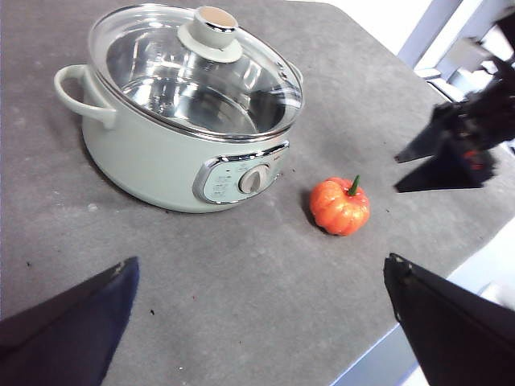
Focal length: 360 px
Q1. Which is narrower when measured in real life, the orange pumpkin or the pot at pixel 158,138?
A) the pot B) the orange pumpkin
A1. B

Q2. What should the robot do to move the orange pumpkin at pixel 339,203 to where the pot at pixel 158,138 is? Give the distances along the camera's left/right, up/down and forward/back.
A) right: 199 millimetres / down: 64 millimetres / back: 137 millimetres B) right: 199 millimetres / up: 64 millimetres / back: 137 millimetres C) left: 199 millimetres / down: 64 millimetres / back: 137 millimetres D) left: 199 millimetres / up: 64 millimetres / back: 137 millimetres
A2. D

